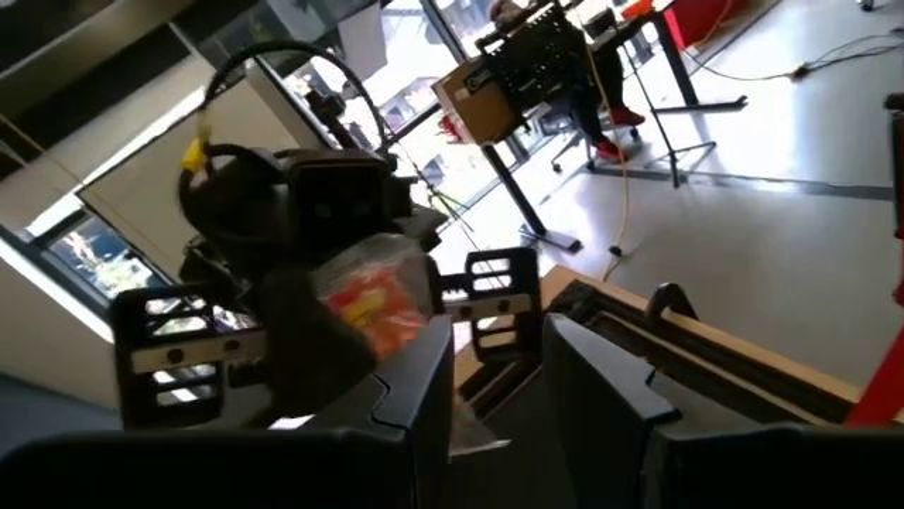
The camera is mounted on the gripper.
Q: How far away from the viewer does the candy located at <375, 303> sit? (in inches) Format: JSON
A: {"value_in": 5.0}
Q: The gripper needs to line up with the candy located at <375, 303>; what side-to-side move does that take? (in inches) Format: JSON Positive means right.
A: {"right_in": -1.4}
